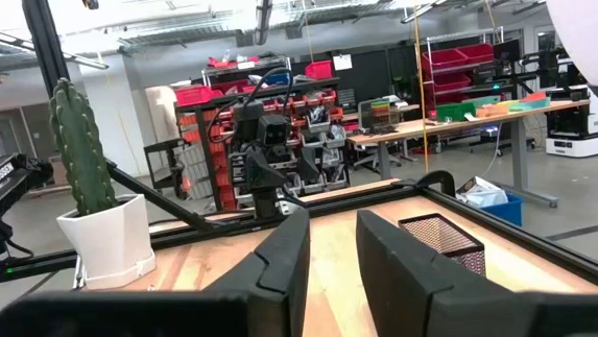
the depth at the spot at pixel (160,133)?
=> 5.108 metres
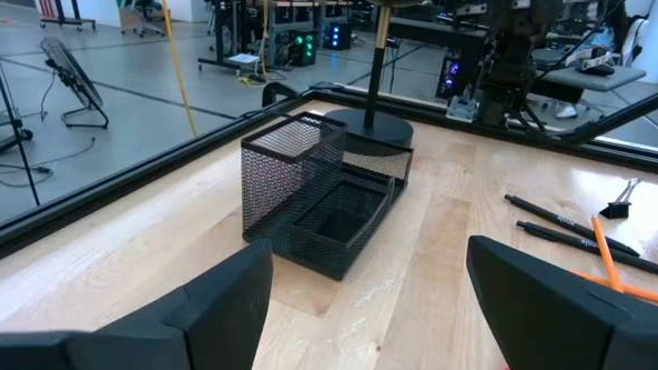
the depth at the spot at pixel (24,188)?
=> 1.926 metres
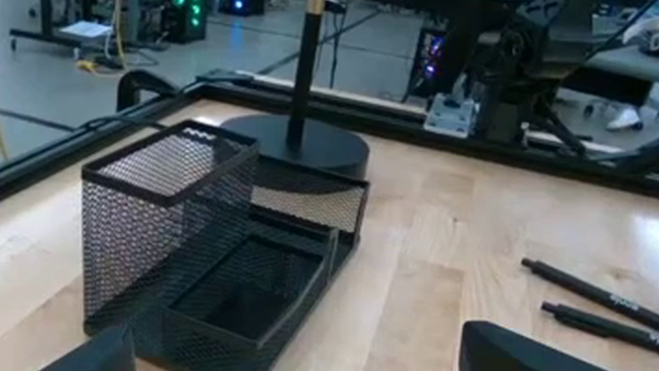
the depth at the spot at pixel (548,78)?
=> 0.705 metres
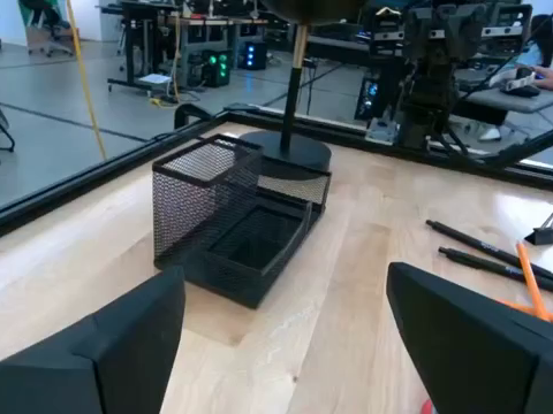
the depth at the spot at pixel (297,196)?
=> 0.474 metres
